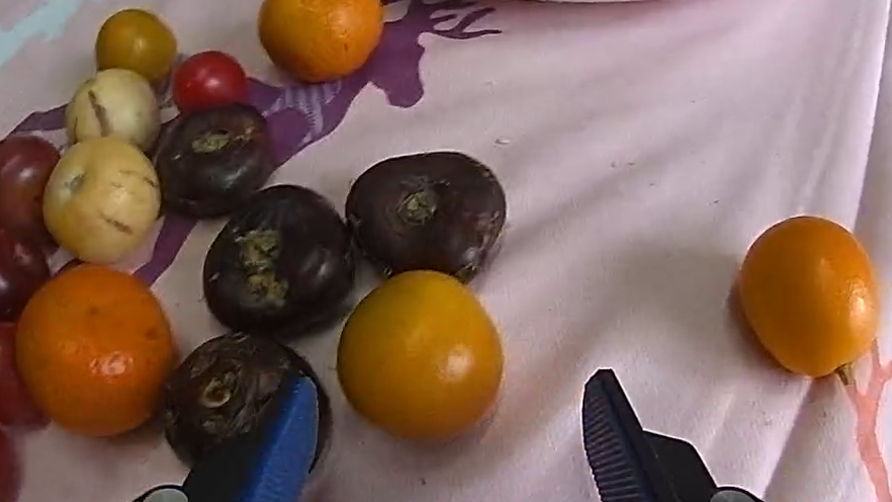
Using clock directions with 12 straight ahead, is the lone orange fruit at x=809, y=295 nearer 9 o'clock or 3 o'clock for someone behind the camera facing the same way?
3 o'clock.

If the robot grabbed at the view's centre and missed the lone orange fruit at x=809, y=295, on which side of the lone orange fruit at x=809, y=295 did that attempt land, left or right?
Left.

